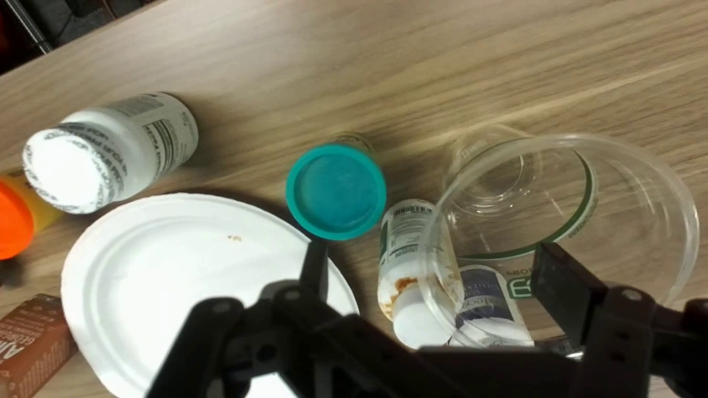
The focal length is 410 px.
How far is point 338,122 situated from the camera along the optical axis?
0.243 meters

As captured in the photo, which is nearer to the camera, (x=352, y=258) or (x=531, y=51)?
(x=531, y=51)

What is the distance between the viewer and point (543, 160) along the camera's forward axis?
9.48 inches

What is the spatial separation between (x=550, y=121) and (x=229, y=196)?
0.203m

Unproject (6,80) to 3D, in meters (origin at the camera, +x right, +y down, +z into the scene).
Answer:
(-0.217, -0.075, 0.252)

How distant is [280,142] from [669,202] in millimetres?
238

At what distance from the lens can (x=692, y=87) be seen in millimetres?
218

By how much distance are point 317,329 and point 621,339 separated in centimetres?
6.8

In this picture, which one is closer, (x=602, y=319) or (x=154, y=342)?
(x=602, y=319)

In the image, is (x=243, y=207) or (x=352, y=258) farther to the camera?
(x=352, y=258)

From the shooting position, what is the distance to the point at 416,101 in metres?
0.234

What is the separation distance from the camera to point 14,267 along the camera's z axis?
0.310 metres

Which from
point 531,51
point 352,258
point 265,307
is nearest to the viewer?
point 265,307

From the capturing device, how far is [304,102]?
9.45 inches

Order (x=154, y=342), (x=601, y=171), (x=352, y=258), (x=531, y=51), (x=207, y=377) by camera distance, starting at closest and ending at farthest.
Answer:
(x=207, y=377), (x=531, y=51), (x=601, y=171), (x=352, y=258), (x=154, y=342)

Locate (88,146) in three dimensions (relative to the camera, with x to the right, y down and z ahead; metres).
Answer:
(-0.113, -0.023, 0.173)

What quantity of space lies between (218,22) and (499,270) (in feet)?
0.759

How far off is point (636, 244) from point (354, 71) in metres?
0.207

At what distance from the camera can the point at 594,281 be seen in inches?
5.01

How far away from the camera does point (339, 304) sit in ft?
0.901

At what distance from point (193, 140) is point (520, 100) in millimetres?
193

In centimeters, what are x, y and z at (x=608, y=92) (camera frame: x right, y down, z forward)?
(13.9, -6.0, 22.3)

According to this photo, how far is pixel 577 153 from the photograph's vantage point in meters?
0.237
